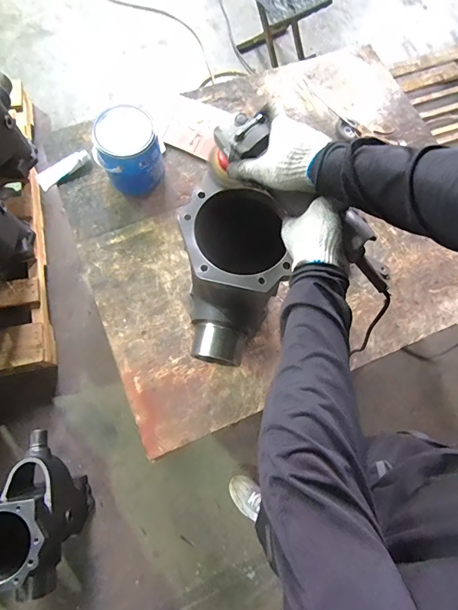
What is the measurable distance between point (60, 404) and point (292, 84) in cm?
129.9

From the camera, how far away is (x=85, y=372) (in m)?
1.341

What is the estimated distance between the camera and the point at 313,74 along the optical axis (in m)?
1.176

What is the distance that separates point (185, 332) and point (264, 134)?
558 millimetres

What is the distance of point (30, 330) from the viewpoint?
3.998 feet

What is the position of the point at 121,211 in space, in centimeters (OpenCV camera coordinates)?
(-28.8, -24.9, 99.6)

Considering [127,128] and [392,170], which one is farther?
[127,128]

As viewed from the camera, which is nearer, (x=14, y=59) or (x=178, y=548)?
(x=178, y=548)

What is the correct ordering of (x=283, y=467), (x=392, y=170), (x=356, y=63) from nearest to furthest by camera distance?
1. (x=283, y=467)
2. (x=392, y=170)
3. (x=356, y=63)

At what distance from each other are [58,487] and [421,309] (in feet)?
3.609

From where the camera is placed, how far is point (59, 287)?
4.548ft

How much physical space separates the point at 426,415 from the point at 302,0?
70.47 inches

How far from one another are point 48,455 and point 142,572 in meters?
0.502

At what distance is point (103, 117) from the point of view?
881 mm

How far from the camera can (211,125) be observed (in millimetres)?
1063

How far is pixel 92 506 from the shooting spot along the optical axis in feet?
4.032

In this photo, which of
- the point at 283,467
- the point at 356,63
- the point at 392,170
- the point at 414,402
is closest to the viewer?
the point at 283,467

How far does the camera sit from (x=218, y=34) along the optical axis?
1.886m

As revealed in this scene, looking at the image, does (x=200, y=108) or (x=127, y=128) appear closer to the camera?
(x=127, y=128)

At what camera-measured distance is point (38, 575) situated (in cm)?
98.2

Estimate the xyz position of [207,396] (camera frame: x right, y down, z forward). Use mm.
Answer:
(-51, 216, 883)

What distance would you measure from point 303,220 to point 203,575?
4.103 feet

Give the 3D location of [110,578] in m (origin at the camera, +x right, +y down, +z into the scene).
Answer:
(-0.376, 0.873, 1.191)
